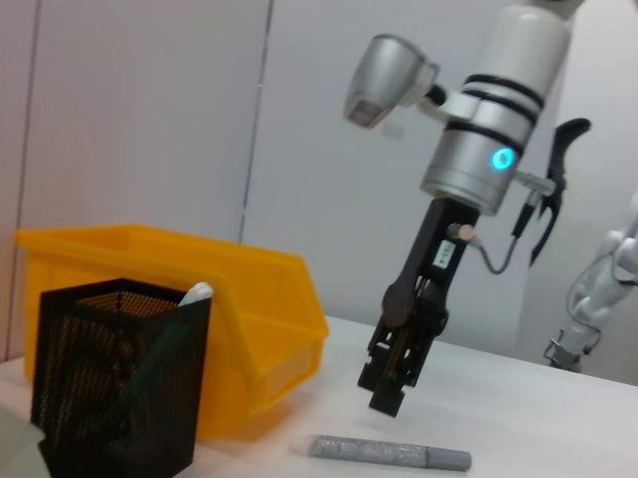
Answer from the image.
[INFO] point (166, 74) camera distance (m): 0.683
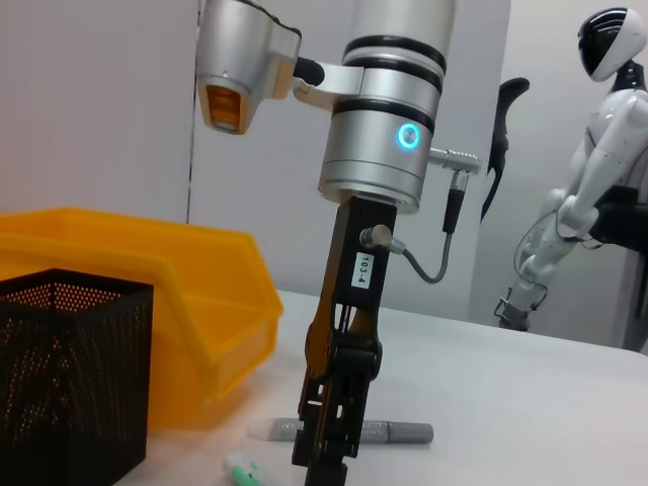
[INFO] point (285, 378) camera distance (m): 0.533
